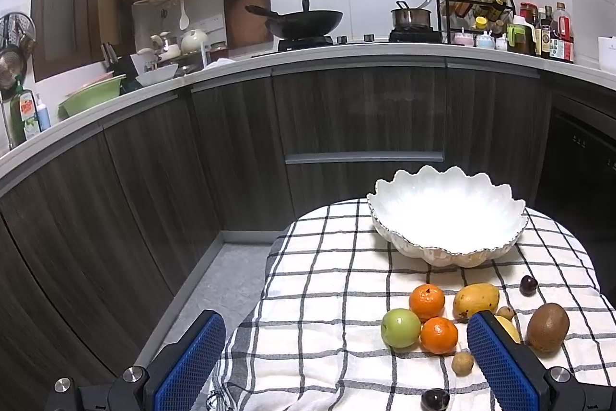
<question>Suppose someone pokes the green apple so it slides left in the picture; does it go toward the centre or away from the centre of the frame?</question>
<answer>toward the centre</answer>
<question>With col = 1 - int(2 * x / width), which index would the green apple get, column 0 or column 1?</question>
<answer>column 0</answer>
